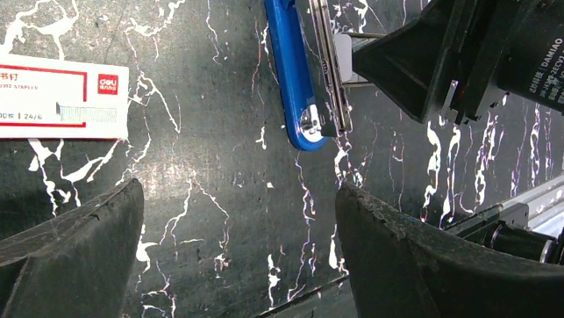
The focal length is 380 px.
**Tell me the sideways distance I'd have to cover to line up with the small red-and-white staple box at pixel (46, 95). I need it in millimeters.**
About 89 mm left, I think.

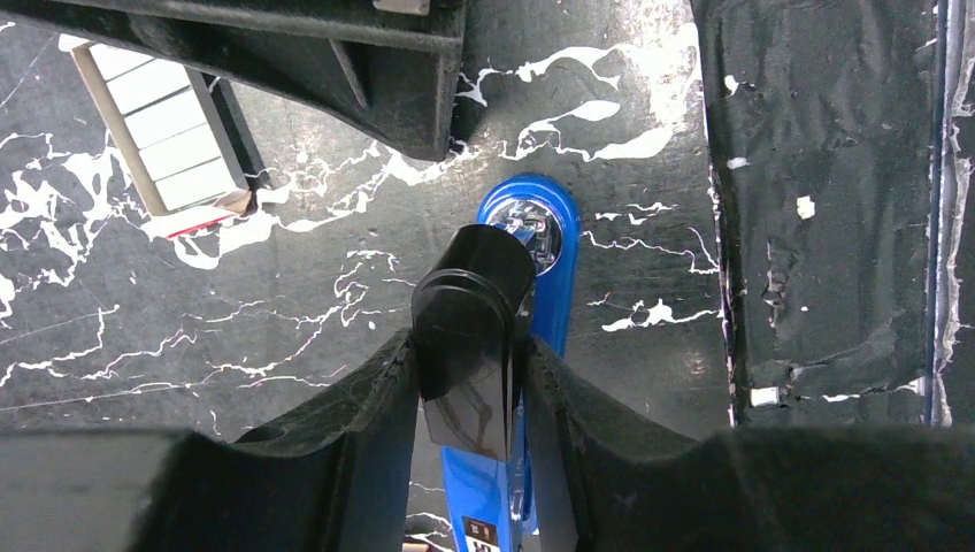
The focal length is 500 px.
**Tell me the sideways distance I'd have to cover to line up with the blue stapler at pixel (555, 288). I need it in millimeters.**
About 30 mm right, I think.

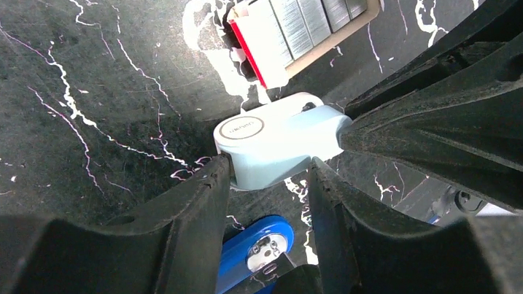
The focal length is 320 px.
**Tell me the sideways distance I'd have to cover to line up with the red-and-white sleeve. I need it in millimeters.**
About 21 mm right, I think.

